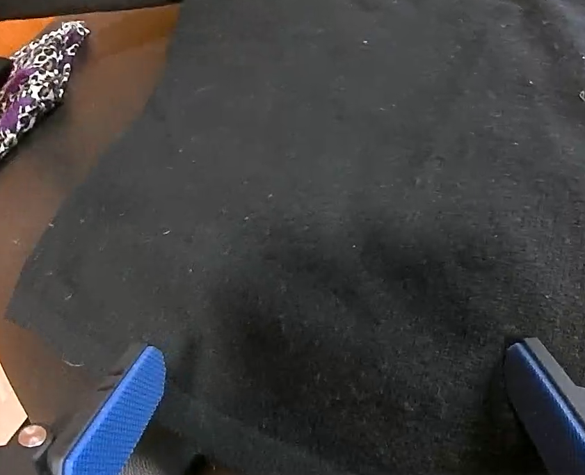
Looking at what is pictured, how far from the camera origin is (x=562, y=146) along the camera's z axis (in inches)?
5.17

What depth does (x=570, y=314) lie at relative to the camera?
0.105 meters

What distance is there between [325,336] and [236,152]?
0.100 meters

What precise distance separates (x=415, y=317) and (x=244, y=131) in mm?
122

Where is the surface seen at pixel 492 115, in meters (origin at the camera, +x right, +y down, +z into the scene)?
(0.079, -0.048, 0.151)

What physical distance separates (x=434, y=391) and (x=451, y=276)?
36mm

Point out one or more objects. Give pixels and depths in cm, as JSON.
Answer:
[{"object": "folded leopard-print garment", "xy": [7, 108], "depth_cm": 38.0}, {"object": "black sweater", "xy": [438, 164], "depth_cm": 14.9}, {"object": "dark desk", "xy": [54, 177], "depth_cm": 28.9}]

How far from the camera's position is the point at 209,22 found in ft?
0.896

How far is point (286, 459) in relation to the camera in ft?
0.398

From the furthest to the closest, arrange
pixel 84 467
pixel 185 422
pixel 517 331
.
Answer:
1. pixel 185 422
2. pixel 517 331
3. pixel 84 467

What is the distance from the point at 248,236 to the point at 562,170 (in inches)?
4.63

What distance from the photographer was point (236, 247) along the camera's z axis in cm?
16.1

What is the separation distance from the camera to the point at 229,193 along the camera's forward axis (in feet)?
0.590

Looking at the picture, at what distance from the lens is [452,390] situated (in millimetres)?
111

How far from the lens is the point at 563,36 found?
0.154 m

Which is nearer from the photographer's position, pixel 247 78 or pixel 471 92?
pixel 471 92

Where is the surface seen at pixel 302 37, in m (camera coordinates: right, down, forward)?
(0.004, -0.114, 0.227)

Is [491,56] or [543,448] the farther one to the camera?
[491,56]
